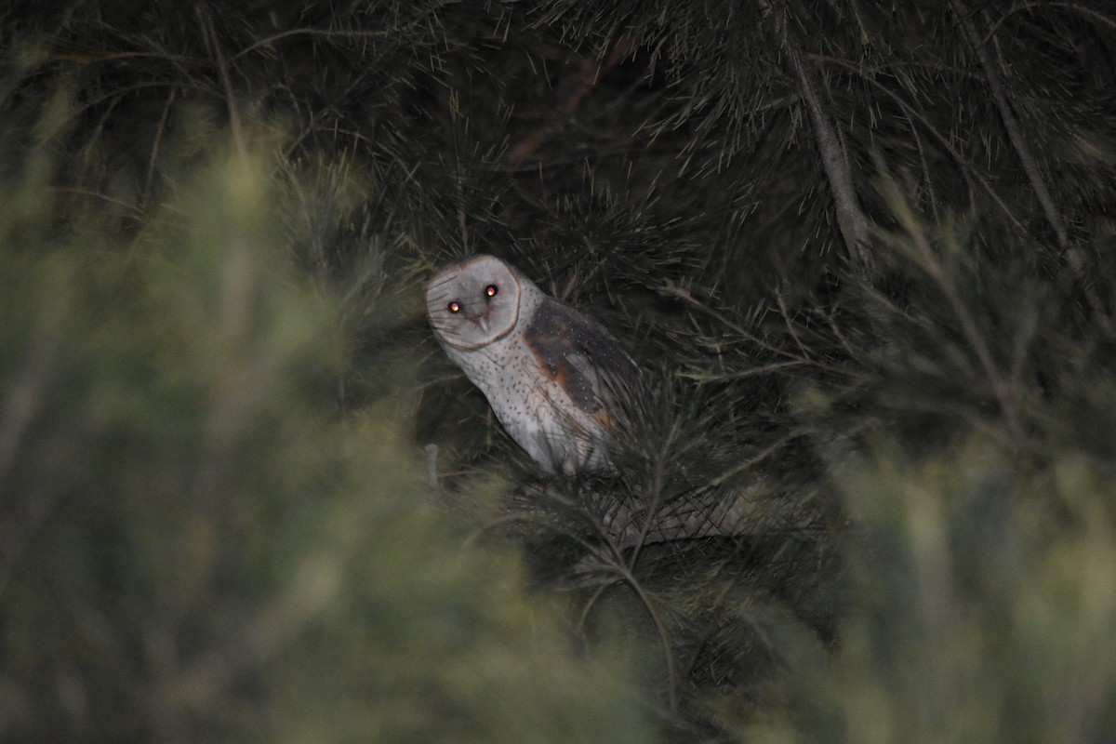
The distance from the camera to the barn owl at x=531, y=362 is 154 cm.
The spot at x=292, y=581 is at a depth of 74 cm.
The distance from the camera to the spot at x=117, y=484 is 74 cm.
The estimated depth of the spot at x=1006, y=427 from the camera is 86 cm.
The real-world distance between the spot at x=1006, y=427 and the barn owl at x=531, y=362 is approximately 72 cm.
Along the camera's viewing axis, the spot at x=151, y=445 is 74 cm out.
Measured in 3D, the distance from the spot at x=292, y=581 to the spot at x=151, y=445 is 9 cm.
